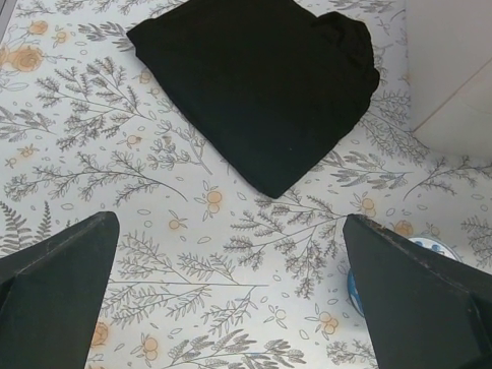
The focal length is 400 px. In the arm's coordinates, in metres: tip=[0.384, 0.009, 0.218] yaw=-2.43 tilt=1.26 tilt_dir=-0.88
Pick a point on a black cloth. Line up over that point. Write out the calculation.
Black cloth: pixel (274, 79)
Going straight down, the gripper lands at: (215, 284)
Offset right in the image ≈ 0.051 m
Offset up in the image ≈ 0.185 m
Image right, in the arm's axes = (cos(yaw), sin(yaw)) = (cos(-2.43), sin(-2.43)) = (-0.757, -0.653)
Image up, in the arm's axes = (-sin(yaw), cos(yaw)) = (0.653, -0.757)
Move = offset right * image right + offset up * image up = 0.051 * (-0.757, -0.653) + 0.185 * (0.653, -0.757) = (0.082, -0.173) m
Goal = tip + move = (0.384, 0.009) + (0.082, -0.173) = (0.466, -0.164) m
Length of the move = sqrt(0.082^2 + (-0.173)^2) = 0.191 m
Lined up to begin with (within 0.02 m)? 0.191 >= 0.02, so no
